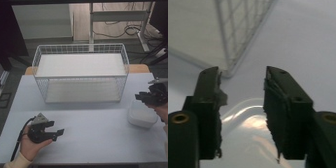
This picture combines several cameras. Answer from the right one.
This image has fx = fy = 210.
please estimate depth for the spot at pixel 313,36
The camera is 28cm from the spot at pixel 313,36.
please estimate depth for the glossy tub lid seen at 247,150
The camera is 22cm from the glossy tub lid seen at 247,150.
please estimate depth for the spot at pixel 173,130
The camera is 6cm from the spot at pixel 173,130.
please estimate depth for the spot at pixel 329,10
The camera is 30cm from the spot at pixel 329,10.
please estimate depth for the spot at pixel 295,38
The camera is 28cm from the spot at pixel 295,38.
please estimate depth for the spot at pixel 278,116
The camera is 9cm from the spot at pixel 278,116.
